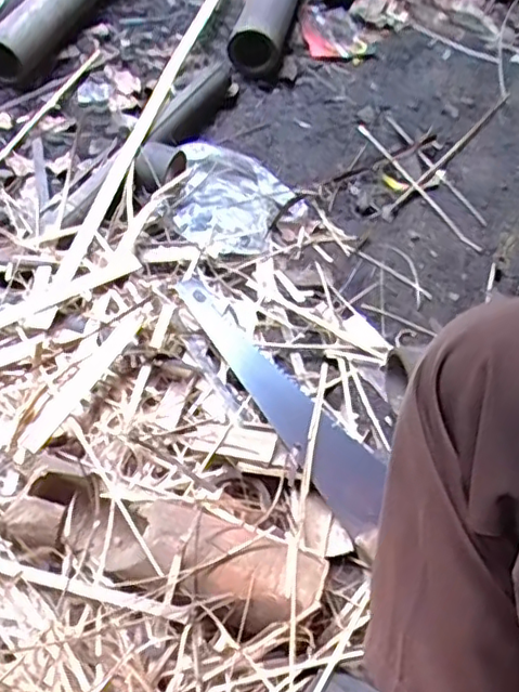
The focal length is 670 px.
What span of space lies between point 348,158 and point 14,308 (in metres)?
0.540

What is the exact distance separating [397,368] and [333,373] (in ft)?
0.250

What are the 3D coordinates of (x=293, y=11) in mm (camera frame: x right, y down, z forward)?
(59, -583, 1172)

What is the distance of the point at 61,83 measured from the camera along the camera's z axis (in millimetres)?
1083

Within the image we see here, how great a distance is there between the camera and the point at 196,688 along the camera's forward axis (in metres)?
0.551

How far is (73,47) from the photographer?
1130 millimetres

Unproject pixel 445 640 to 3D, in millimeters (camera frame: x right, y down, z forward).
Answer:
(113, 179, 401)

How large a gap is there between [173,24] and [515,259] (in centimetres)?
72.7

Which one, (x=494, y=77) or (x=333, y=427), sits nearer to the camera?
(x=333, y=427)

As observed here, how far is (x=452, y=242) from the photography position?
3.113ft

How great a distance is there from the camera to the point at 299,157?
101.7 cm

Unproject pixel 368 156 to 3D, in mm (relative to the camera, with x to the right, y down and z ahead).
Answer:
(168, -291, 1027)

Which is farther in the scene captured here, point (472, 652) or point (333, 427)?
point (333, 427)

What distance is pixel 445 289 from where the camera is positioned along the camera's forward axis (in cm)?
89.4

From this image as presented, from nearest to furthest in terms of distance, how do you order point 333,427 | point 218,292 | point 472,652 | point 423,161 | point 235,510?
point 472,652 < point 235,510 < point 333,427 < point 218,292 < point 423,161

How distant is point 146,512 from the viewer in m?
0.615

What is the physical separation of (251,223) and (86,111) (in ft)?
1.171

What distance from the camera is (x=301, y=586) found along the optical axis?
1.923ft

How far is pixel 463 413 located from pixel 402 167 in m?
0.743

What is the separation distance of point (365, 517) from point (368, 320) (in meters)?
0.273

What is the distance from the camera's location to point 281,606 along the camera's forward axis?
1.869 feet

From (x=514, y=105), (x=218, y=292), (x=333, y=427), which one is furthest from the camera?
(x=514, y=105)

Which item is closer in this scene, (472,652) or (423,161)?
(472,652)
